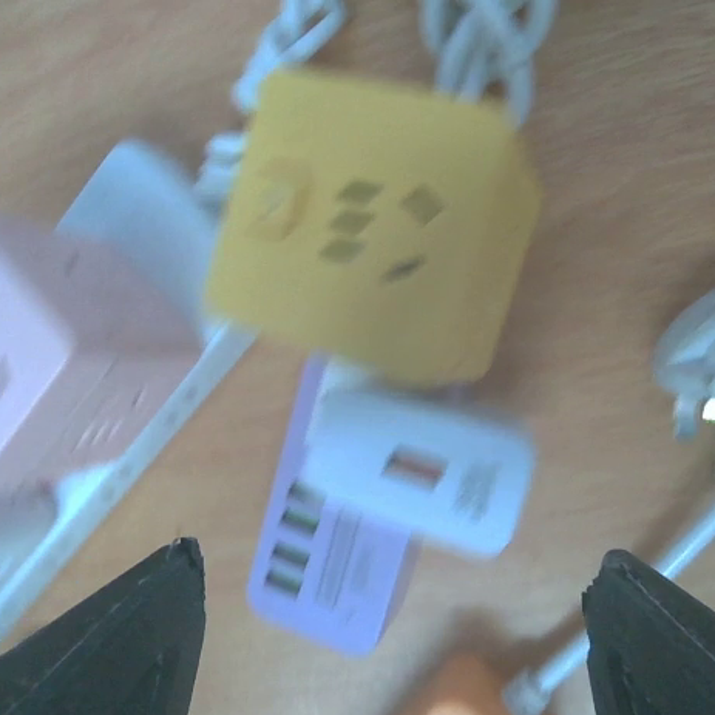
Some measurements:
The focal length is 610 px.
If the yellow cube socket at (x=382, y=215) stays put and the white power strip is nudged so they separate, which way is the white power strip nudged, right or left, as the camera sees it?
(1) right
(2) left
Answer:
2
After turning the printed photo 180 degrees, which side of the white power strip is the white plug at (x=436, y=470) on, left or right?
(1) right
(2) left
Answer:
2
